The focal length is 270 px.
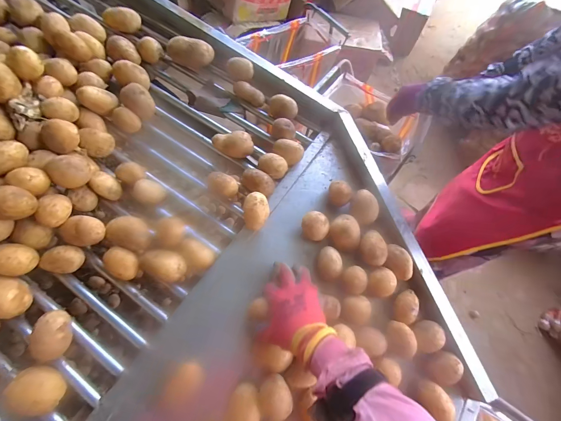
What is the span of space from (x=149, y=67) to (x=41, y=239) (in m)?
0.47

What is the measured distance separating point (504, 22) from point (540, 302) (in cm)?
141.4

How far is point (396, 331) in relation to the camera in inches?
17.80

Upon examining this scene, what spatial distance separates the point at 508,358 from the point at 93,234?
1644mm

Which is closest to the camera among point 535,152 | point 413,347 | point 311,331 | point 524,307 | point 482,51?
point 311,331

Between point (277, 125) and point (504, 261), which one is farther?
point (504, 261)

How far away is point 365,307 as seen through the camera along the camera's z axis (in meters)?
0.46

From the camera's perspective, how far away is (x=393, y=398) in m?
0.28

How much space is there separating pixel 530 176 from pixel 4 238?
1020 millimetres

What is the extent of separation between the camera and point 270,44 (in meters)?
0.95

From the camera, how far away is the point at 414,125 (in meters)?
0.78

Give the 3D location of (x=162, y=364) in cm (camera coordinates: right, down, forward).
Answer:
(-19.2, 25.1, 43.9)

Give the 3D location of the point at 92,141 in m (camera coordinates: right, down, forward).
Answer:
(-0.351, -0.129, 0.501)

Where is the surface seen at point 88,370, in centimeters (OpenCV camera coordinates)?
(-49.6, 41.5, 69.6)

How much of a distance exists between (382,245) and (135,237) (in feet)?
1.44

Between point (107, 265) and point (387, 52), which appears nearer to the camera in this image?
point (107, 265)

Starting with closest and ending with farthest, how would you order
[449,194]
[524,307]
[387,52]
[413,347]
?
[413,347], [449,194], [524,307], [387,52]

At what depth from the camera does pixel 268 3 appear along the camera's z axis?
149.6 centimetres

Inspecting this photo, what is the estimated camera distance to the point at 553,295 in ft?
4.35

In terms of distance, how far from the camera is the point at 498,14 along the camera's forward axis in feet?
4.55

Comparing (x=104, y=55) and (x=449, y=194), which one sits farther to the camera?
(x=449, y=194)

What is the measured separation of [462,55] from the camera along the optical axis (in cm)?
159.3

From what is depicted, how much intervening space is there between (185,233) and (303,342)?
0.27 m
